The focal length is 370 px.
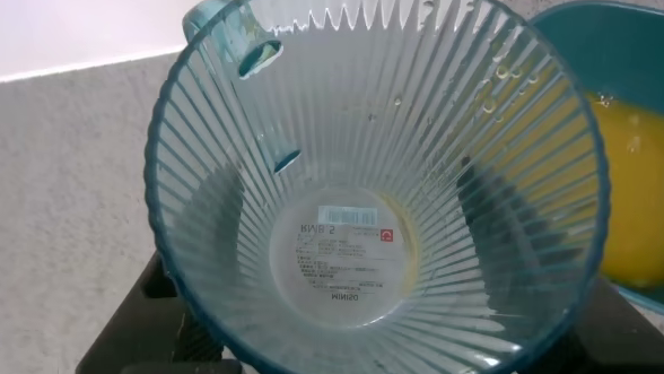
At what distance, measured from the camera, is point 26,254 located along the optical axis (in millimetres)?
367

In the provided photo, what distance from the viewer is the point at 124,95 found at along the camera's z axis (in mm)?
423

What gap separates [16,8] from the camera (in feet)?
1.20

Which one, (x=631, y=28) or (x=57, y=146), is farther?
(x=57, y=146)

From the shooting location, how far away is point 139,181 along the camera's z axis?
0.38 meters

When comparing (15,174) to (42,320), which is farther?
(15,174)

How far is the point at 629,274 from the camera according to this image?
287mm

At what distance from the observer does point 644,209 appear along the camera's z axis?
30.2 cm

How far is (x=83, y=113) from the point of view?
1.385 feet

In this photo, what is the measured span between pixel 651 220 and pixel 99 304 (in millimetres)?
489

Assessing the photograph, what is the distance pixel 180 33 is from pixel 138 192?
187mm

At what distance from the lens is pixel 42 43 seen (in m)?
0.41

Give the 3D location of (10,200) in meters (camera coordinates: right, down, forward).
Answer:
(-0.358, 0.015, 0.393)

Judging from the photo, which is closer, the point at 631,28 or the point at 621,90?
the point at 631,28

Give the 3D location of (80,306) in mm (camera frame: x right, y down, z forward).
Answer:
(-242, 115, 341)

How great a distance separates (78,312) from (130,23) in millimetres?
305

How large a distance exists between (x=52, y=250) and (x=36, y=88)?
221mm
